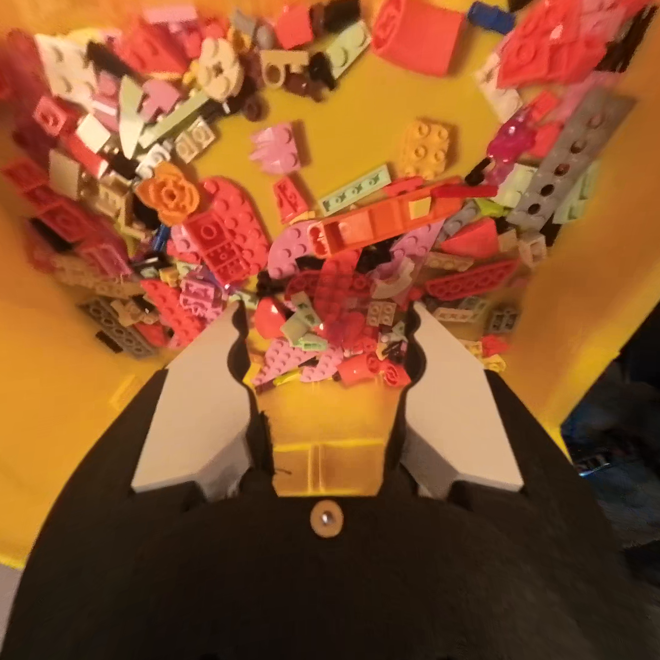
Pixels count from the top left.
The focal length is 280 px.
Which lies at the greater depth: the spot at column 280, row 114 or the spot at column 106, row 463? The spot at column 280, row 114
How much farther into the scene does the spot at column 8, row 594 lie than the spot at column 655, row 372? A rough figure will do. 15in
Estimate the distance from the camera to the spot at column 223, row 9. A rough figure will do. 3in
Does the spot at column 187, row 54 fall at a range of less than 3in from the camera? No
Is the camera more than 8in away from the spot at column 121, row 177? No
